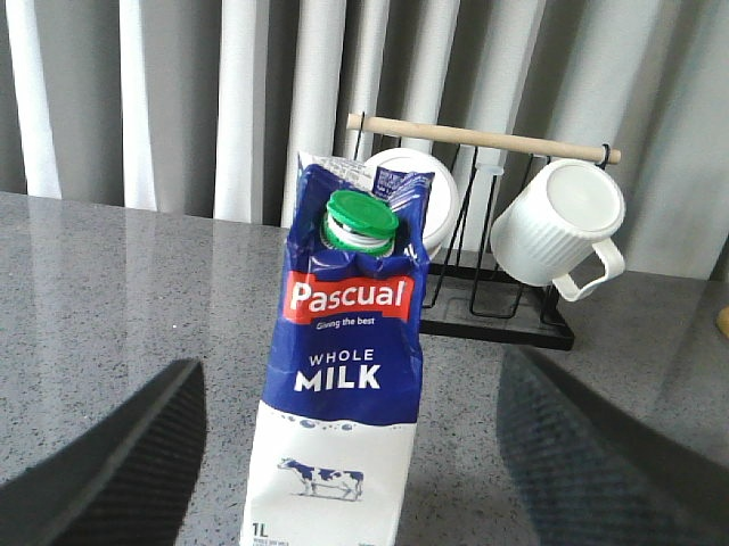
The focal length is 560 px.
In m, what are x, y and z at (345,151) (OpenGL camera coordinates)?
(-0.022, 0.115, -0.653)

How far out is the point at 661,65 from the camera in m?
0.651

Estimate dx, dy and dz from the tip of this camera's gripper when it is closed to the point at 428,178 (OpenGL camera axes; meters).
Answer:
(0.030, 0.066, -0.139)

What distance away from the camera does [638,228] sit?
710 mm

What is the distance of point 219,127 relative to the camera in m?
0.646

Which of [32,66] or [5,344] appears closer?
[5,344]

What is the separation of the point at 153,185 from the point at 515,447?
630 millimetres

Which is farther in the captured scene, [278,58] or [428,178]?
[278,58]

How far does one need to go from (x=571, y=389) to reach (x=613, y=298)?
1.978 feet

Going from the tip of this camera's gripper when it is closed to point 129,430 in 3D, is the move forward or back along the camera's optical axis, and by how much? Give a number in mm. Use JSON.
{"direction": "back", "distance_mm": 32}

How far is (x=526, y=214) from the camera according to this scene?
46.3cm

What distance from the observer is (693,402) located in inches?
18.92

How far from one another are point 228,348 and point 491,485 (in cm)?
22.2

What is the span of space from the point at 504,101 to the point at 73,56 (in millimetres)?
476

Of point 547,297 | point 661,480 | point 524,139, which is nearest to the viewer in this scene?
point 661,480

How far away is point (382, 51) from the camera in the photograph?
0.598 metres

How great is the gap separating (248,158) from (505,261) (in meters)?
0.318

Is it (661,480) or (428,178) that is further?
(428,178)

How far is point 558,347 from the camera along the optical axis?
0.519 m

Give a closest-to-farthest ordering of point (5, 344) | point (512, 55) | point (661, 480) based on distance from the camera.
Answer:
point (661, 480) → point (5, 344) → point (512, 55)

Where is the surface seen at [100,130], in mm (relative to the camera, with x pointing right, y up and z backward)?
(-314, 143, -674)

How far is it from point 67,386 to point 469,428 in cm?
28.1

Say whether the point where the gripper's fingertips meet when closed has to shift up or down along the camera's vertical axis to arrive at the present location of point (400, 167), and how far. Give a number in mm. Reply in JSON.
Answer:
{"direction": "up", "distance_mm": 97}

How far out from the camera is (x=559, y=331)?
0.532m

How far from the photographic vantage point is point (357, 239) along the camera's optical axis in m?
0.218

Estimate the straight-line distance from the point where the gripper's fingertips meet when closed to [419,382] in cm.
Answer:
12.3

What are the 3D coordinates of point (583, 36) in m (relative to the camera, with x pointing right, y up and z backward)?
(0.237, 0.231, -0.613)
